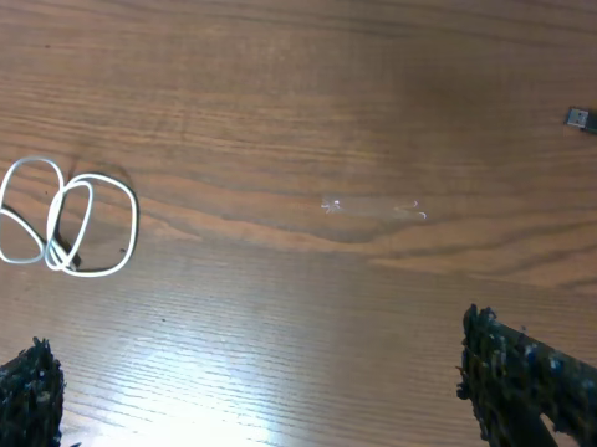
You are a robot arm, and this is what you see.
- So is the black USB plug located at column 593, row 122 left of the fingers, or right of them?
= right
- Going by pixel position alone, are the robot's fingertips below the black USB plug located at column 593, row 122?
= yes
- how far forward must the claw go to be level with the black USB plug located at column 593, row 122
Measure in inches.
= 9.6
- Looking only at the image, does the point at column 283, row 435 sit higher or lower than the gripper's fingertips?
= lower
